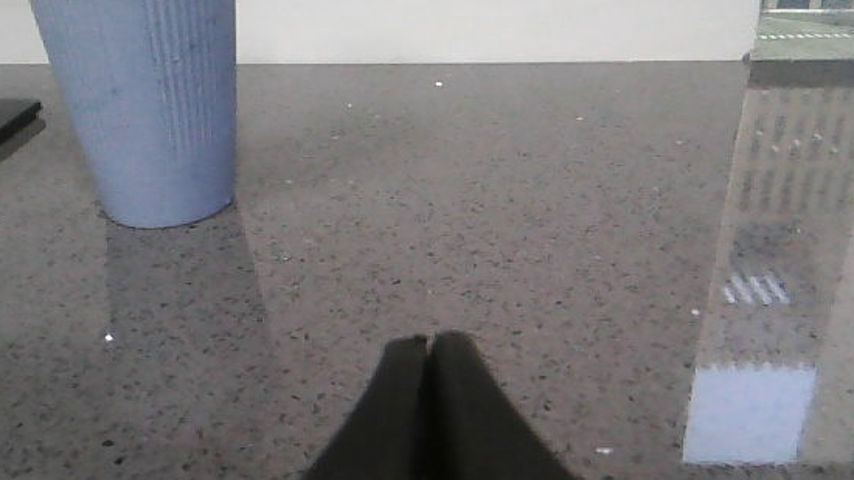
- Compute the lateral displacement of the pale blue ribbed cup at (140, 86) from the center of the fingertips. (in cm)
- With respect to the gripper tips, the lateral displacement of the pale blue ribbed cup at (140, 86) is 11.1 cm to the left.
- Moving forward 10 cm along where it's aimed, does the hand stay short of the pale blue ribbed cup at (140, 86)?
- yes
